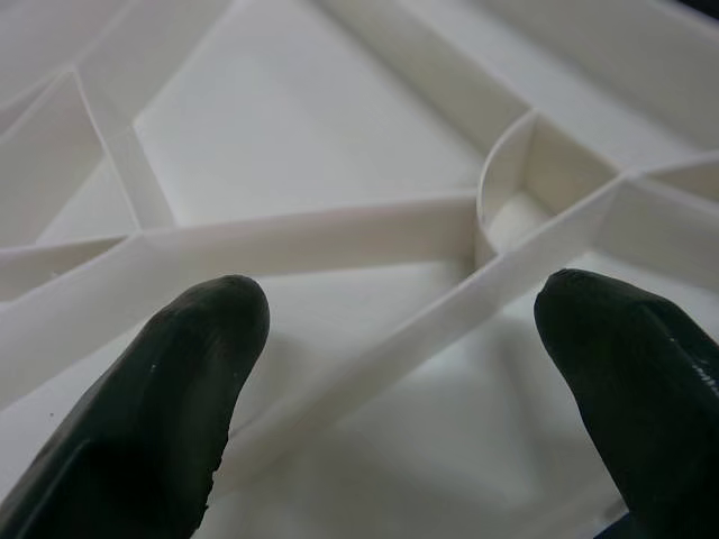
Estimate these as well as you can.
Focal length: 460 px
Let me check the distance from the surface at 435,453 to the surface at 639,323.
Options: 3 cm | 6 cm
6 cm
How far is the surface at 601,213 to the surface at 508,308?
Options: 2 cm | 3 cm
3 cm
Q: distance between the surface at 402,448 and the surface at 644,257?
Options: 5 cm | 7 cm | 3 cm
7 cm
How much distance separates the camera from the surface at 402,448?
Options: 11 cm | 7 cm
11 cm
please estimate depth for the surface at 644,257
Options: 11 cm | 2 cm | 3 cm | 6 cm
11 cm
